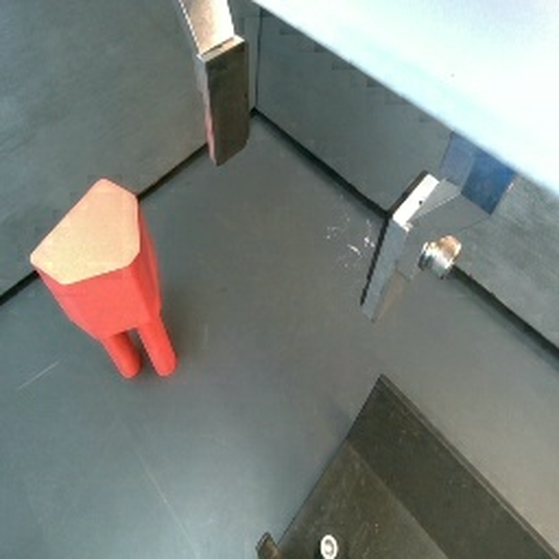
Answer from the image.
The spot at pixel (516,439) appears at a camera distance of 23 cm.
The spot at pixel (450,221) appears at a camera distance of 10 cm.
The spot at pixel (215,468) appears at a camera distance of 22 cm.
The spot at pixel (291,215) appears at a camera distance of 32 cm.
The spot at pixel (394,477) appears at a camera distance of 21 cm.
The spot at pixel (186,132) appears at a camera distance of 35 cm.
